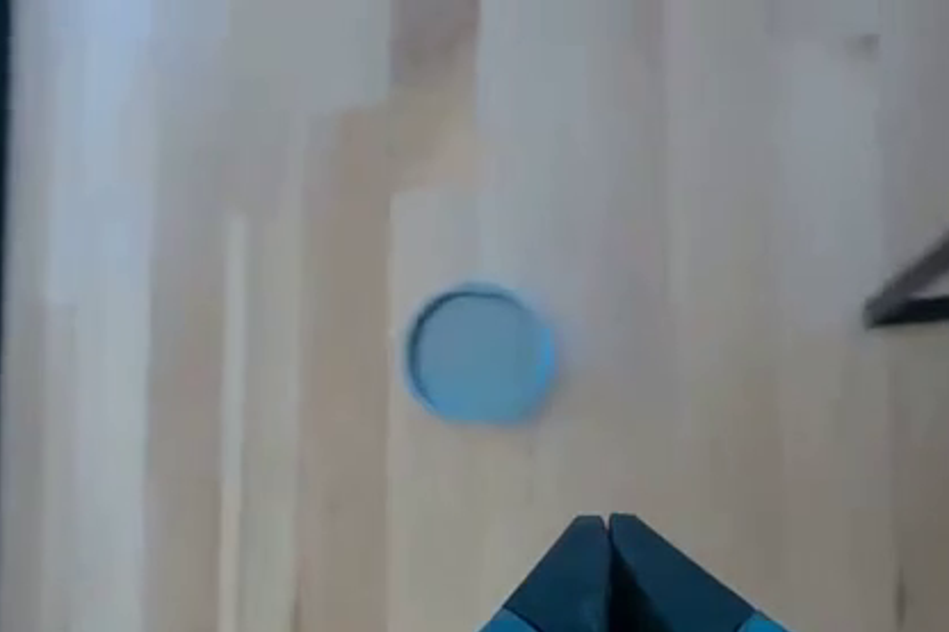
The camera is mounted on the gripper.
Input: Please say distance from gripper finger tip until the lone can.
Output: 0.241m
